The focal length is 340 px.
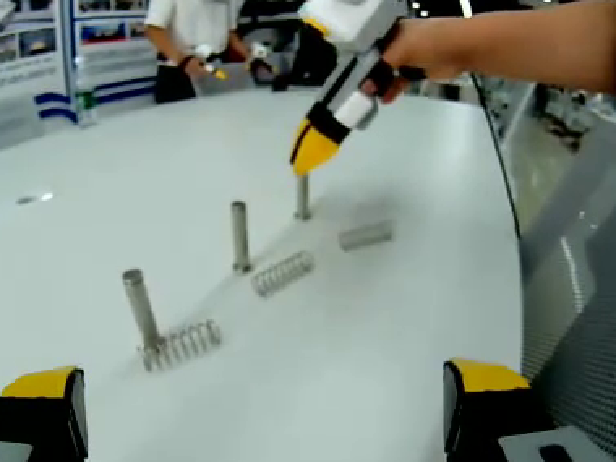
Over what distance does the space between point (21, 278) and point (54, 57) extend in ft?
7.039

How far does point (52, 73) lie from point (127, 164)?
6.067ft

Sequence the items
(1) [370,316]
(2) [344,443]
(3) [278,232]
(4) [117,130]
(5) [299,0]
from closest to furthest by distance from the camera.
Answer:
(2) [344,443] → (1) [370,316] → (3) [278,232] → (4) [117,130] → (5) [299,0]

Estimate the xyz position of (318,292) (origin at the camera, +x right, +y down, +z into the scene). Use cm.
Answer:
(0.8, 4.6, 25.5)

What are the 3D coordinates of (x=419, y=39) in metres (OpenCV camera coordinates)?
(0.100, -0.159, 0.250)

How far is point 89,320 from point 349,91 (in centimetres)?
27.1

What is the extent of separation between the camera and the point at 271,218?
0.356m

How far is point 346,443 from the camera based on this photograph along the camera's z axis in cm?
14.8

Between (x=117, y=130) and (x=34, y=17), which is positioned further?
(x=34, y=17)

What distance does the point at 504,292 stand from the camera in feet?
0.830

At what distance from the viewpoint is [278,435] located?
15.1 centimetres

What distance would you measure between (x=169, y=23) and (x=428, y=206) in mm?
1377

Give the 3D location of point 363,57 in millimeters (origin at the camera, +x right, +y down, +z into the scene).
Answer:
(52, -146, 265)

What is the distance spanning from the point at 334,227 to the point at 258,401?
20.5cm

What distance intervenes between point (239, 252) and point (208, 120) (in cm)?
68.5

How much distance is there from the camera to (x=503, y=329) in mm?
216

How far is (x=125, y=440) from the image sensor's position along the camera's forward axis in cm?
13.3

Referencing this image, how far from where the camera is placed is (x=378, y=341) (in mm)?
212

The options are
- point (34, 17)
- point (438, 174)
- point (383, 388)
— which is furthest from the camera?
point (34, 17)

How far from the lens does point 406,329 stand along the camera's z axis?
0.725 ft

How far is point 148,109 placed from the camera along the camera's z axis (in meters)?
1.061

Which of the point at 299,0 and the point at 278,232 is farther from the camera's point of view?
the point at 299,0

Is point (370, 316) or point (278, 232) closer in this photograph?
point (370, 316)
